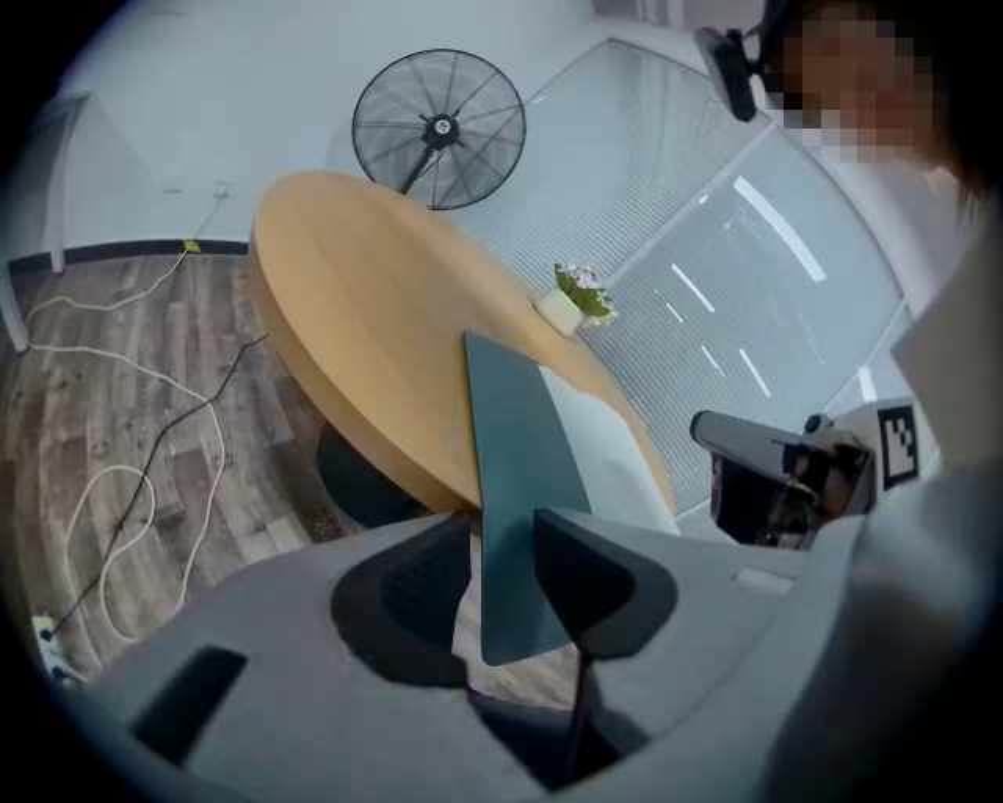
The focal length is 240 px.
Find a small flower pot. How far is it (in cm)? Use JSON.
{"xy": [558, 311], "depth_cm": 54.3}
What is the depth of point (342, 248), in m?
0.143
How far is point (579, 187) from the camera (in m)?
0.862
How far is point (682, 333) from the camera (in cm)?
83.7
